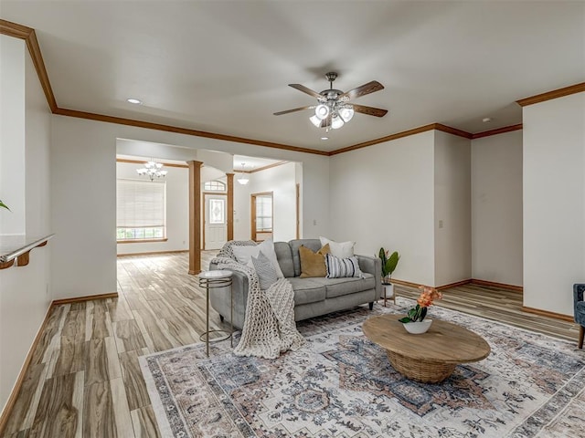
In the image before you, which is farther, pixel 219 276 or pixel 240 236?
pixel 240 236

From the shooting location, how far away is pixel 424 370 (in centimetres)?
221

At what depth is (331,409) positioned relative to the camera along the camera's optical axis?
199 cm

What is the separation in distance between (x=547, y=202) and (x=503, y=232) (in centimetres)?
169

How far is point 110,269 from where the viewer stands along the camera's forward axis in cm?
463

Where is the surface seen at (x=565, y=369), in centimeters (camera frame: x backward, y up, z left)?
(-248, -124, -225)

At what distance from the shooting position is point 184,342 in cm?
305

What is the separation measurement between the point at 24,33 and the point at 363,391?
3.82 meters

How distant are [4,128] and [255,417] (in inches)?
111

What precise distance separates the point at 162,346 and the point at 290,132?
393cm

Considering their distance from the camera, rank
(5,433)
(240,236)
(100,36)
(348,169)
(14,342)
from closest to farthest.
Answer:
(5,433) < (14,342) < (100,36) < (348,169) < (240,236)

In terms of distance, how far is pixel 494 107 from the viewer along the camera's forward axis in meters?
4.20

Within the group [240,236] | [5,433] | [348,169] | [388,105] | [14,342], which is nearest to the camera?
[5,433]

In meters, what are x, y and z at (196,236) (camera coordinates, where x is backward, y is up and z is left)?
(-6.62, -0.39, 2.10)

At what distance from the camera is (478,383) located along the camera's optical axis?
2268mm

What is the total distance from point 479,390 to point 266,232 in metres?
10.0

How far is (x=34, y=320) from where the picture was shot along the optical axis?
9.37 ft

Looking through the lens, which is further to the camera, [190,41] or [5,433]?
[190,41]

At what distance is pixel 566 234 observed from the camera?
3.62 m

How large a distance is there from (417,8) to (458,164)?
3.92m

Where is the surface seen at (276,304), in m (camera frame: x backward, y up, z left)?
(-3.05, -0.86, 0.16)

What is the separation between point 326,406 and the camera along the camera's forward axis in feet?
6.61

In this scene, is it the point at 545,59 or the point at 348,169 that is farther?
the point at 348,169
